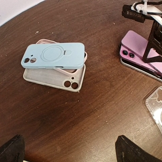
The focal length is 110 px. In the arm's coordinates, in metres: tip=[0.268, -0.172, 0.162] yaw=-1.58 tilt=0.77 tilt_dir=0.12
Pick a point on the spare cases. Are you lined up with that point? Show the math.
Spare cases: pixel (54, 64)
Where the gripper would land if it went straight down: (78, 131)
Error right in the picture ≈ -0.047 m
Error up in the picture ≈ 0.141 m
Picture right, in the arm's axes = (cos(yaw), sin(yaw)) = (cos(-1.58), sin(-1.58)) = (-0.009, -1.000)
Picture up, in the arm's axes = (-sin(yaw), cos(yaw)) = (1.000, -0.009)
Move = error right · picture right + error up · picture up = -0.047 · (-0.009, -1.000) + 0.141 · (1.000, -0.009) = (0.141, 0.046) m
Goal = tip + move = (0.268, -0.172) + (0.141, 0.046) = (0.409, -0.126) m
Distance to move = √(0.141² + 0.046²) = 0.148 m
Lined up (within 0.02 m)? 0.148 ≥ 0.02, so no
